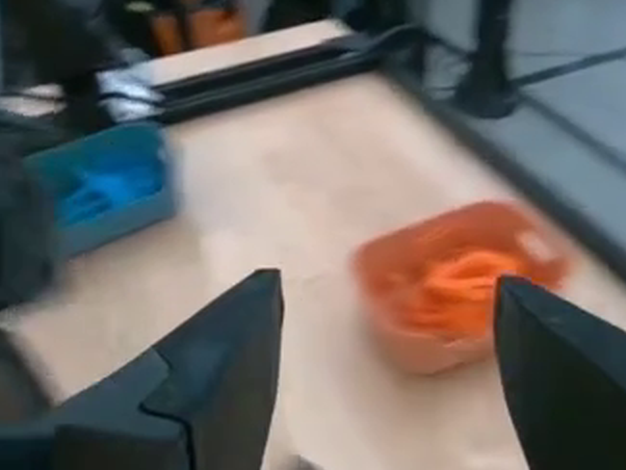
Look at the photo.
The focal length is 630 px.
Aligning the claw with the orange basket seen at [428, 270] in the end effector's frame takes 0.062m to the right and 0.181m down.
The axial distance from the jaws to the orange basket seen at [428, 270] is 0.348m.
